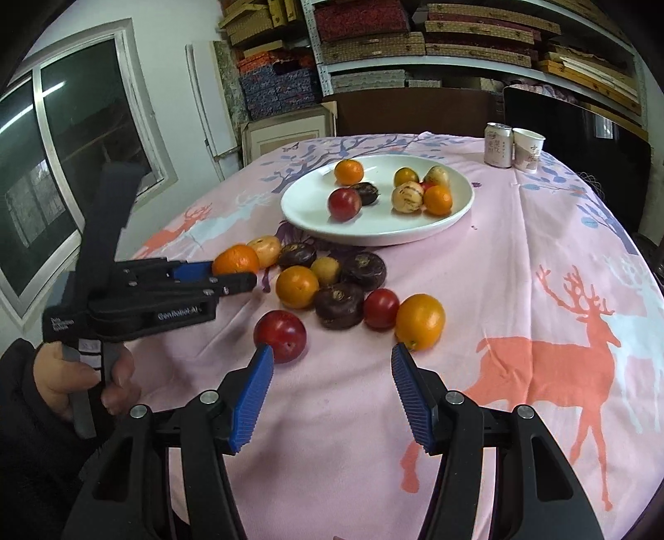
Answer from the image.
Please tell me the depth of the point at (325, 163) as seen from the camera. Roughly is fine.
52 cm
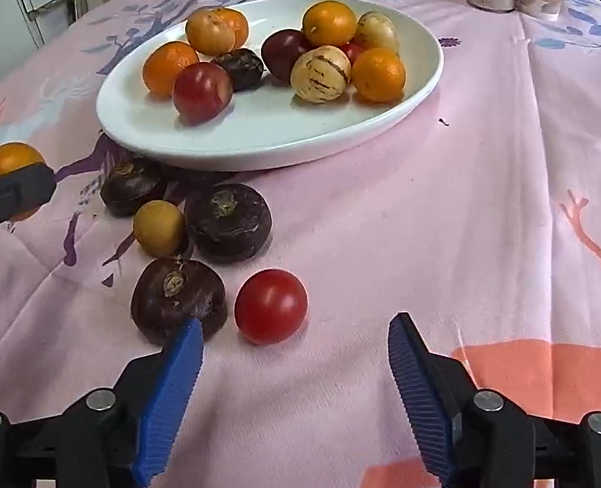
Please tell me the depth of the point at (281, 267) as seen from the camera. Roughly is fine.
19 cm
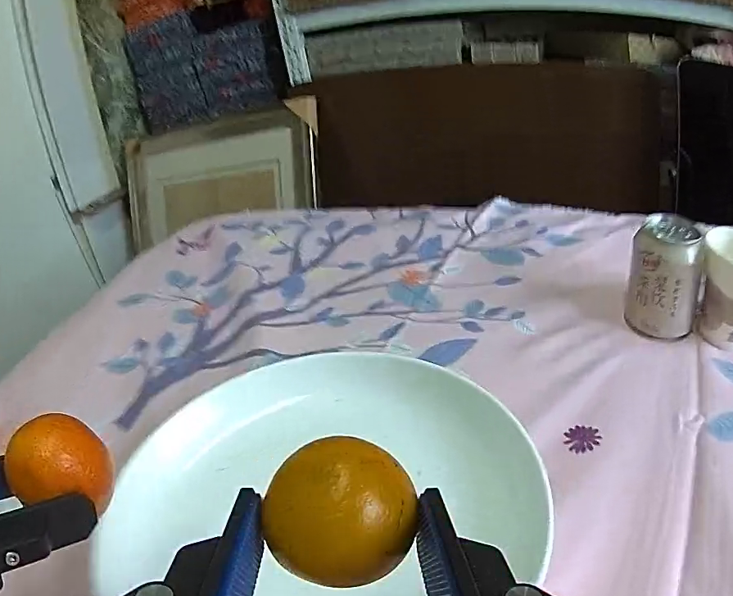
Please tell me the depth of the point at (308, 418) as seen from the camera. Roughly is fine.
34 cm
